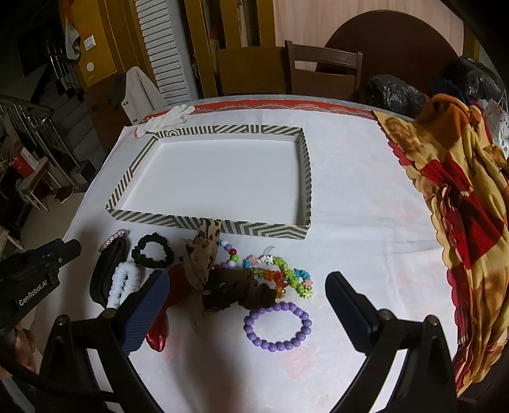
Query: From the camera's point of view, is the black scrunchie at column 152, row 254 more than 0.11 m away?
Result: yes
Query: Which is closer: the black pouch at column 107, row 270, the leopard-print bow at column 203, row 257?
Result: the leopard-print bow
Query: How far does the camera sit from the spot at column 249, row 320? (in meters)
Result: approximately 0.201 m
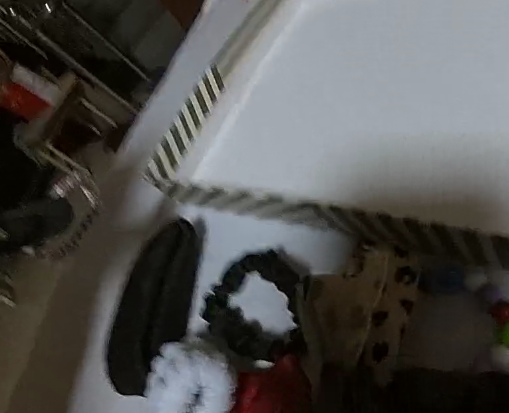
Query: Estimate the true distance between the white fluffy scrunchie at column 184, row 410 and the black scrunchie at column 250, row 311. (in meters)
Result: approximately 0.065 m
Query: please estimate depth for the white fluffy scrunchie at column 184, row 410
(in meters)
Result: approximately 0.162 m
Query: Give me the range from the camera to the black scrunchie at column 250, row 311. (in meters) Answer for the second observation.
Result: approximately 0.207 m
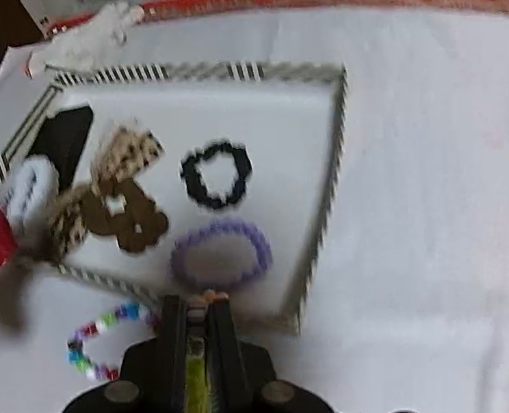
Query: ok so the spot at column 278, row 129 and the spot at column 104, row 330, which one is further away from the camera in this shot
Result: the spot at column 278, row 129
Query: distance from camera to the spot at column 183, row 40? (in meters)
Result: approximately 0.488 m
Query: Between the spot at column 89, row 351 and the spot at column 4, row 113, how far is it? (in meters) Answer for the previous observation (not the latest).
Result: approximately 3.378 m
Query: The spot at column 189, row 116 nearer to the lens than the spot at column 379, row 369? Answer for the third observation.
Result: no
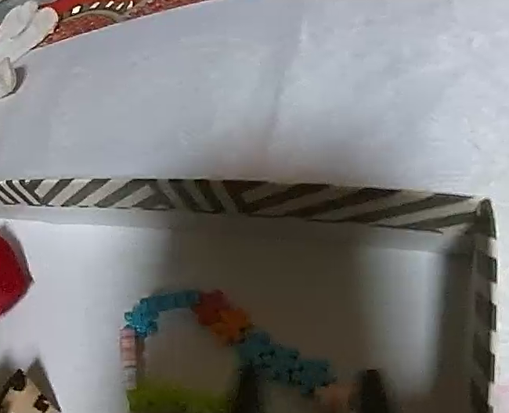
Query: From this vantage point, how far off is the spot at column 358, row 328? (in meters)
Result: approximately 0.149 m
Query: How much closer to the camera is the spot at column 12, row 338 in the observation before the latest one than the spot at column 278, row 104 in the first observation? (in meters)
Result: 0.197 m
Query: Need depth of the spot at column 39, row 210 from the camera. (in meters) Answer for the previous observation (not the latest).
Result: approximately 0.315 m
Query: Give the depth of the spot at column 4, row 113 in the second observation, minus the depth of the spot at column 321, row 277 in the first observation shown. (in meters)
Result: 2.646 m
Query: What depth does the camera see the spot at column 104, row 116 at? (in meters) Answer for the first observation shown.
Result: approximately 0.801 m
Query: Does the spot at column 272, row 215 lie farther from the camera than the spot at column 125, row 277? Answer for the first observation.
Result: yes
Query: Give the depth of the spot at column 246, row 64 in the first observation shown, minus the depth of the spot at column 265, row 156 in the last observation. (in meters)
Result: 0.549 m
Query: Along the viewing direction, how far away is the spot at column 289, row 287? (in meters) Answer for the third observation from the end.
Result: approximately 0.182 m
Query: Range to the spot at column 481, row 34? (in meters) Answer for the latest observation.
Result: approximately 0.202 m
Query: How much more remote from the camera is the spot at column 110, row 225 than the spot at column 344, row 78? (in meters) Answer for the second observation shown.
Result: approximately 0.106 m
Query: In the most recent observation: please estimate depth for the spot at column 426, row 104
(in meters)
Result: approximately 0.190 m
